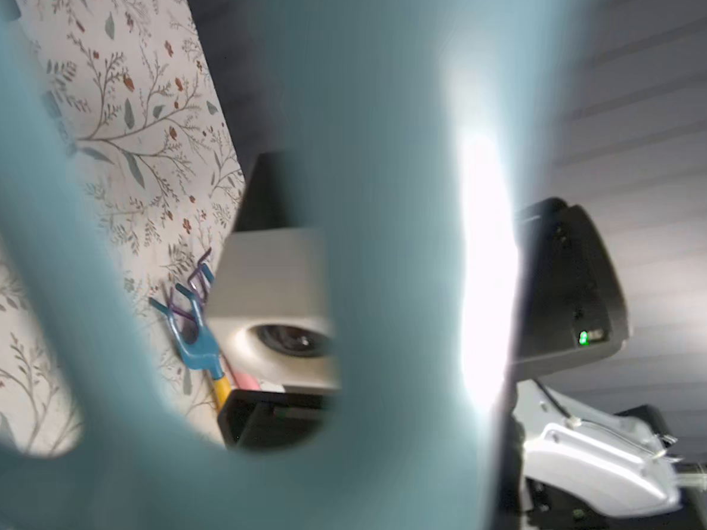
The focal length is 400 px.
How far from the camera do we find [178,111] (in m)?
0.46

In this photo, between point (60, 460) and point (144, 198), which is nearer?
point (60, 460)

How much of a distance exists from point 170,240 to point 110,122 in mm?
121

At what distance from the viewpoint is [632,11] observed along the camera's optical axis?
587mm

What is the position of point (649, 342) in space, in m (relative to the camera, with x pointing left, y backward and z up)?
(-0.447, -0.738, -0.118)

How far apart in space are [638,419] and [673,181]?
390mm

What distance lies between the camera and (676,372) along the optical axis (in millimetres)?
754

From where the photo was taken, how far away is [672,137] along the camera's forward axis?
24.88 inches

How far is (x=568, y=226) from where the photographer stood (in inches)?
7.92

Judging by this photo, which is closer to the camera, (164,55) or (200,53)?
(164,55)

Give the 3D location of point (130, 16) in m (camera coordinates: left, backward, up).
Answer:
(0.238, -0.403, 0.249)

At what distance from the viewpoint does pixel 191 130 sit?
0.48 meters

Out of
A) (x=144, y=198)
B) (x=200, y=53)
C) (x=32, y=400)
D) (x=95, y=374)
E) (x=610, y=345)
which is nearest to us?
(x=95, y=374)

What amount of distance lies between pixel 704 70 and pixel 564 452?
0.53m

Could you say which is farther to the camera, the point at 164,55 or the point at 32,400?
the point at 164,55

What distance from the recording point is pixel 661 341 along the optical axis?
73.6 centimetres

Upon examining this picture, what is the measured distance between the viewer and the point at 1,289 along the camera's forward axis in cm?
21.2

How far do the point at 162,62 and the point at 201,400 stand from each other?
0.37 meters

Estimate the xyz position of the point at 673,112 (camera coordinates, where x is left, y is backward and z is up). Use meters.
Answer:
(-0.390, -0.622, 0.176)

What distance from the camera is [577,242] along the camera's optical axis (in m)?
0.20

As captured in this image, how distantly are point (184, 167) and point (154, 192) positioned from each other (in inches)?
2.93

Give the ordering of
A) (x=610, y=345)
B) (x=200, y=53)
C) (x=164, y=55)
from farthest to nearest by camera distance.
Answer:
(x=200, y=53)
(x=164, y=55)
(x=610, y=345)

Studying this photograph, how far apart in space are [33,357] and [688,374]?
90.1cm
